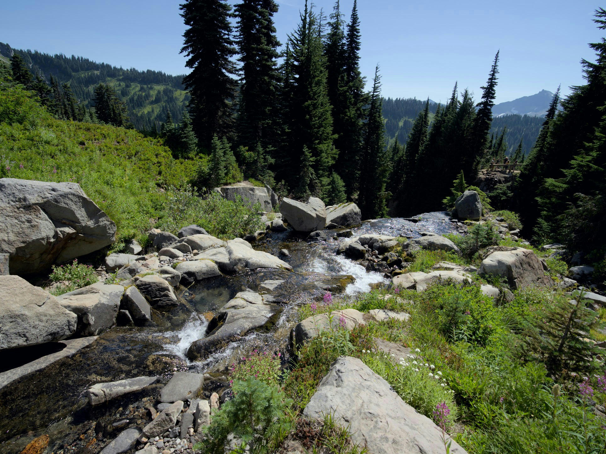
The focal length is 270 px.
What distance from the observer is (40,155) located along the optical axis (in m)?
12.3

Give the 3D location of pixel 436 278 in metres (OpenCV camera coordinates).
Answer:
(4.11, 1.59, 8.54)

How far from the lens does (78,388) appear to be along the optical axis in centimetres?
489

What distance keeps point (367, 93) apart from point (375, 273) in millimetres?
28917

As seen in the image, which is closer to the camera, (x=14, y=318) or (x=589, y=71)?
(x=14, y=318)

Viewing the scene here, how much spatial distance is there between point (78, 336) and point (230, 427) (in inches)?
228

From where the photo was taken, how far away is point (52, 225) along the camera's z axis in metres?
7.26

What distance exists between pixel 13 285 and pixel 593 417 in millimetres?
9039

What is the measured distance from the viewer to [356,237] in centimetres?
1652

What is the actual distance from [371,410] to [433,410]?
0.90 m

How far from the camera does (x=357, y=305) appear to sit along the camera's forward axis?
7.42 m

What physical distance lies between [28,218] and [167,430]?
22.5 feet

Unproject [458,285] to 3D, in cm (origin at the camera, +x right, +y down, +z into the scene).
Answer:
(434, 164, 777)

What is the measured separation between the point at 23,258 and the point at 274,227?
467 inches

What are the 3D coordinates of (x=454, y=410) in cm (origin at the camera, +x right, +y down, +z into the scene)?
(196, 238, 359)

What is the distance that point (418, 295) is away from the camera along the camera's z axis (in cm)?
765

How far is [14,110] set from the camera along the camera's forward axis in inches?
575

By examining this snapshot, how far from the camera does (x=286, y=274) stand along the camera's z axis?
435 inches

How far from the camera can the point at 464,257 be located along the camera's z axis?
12.5 metres

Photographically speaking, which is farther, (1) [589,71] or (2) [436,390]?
(1) [589,71]

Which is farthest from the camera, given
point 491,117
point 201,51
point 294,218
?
point 491,117

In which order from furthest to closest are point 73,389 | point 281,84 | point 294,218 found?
1. point 281,84
2. point 294,218
3. point 73,389

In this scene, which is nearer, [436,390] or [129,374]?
[436,390]
